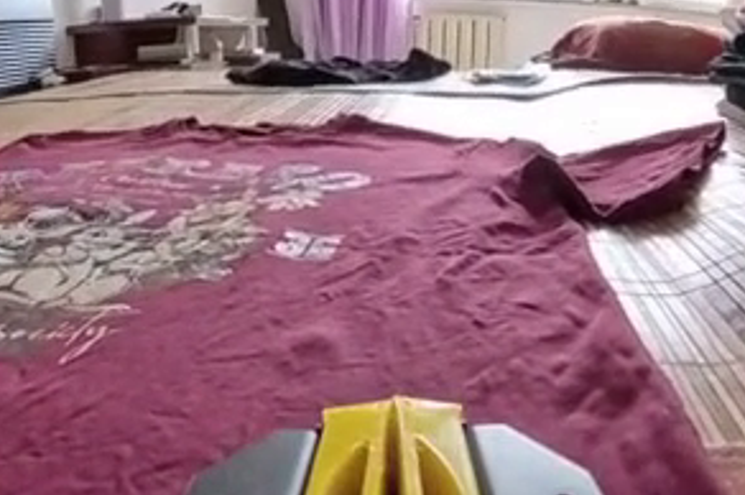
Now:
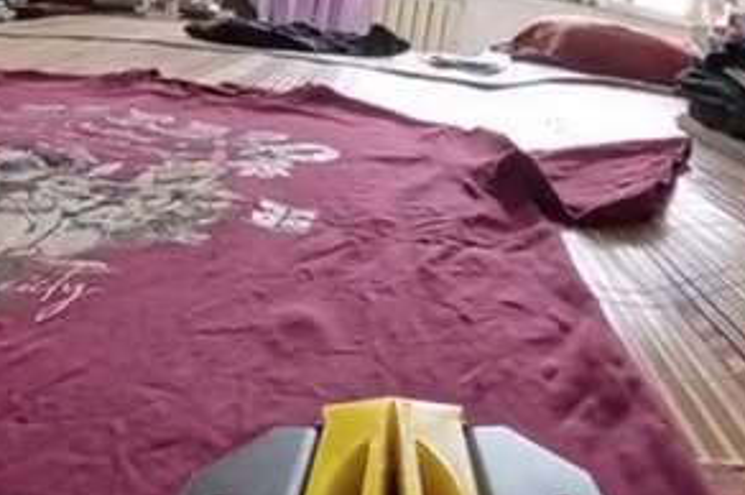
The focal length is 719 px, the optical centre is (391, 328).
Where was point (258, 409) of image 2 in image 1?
[263, 425]
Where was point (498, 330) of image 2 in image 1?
[511, 332]
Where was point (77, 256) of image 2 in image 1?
[105, 301]
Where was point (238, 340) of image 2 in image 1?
[250, 365]
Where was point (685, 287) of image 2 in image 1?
[711, 270]
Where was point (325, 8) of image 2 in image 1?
[368, 40]
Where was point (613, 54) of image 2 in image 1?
[651, 50]
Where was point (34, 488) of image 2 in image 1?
out of view
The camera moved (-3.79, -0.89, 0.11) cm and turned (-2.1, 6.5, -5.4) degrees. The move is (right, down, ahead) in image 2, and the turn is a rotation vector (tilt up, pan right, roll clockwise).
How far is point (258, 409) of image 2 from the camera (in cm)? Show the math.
Match in image 1: (263, 425)
Lens distortion: small
With the camera's turn undone = (263, 425) rotated by (2.1, -6.5, 5.4) degrees = (170, 384)
Disparity in x = 170 - 258 = -88 px
Pixels from centre = 170 - 391 = -221 px
Depth = (focal length * move right - pixels from centre * move ahead) / disparity = (719 * (-3.79) - (-221) * 0.11) / (-88) = (-2725.01 - (-24.31)) / (-88) = -2700.7 / (-88) = 30.7 cm
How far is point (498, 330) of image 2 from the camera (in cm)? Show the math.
Match in image 1: (511, 332)
Lens distortion: small
With the camera's turn undone = (511, 332) rotated by (2.1, -6.5, 5.4) degrees = (429, 313)
Disparity in x = 429 - 498 = -69 px
Pixels from centre = 429 - 391 = 38 px
Depth = (focal length * move right - pixels from centre * move ahead) / disparity = (719 * (-3.79) - 38 * 0.11) / (-69) = (-2725.01 - 4.18) / (-69) = -2729.19 / (-69) = 39.6 cm
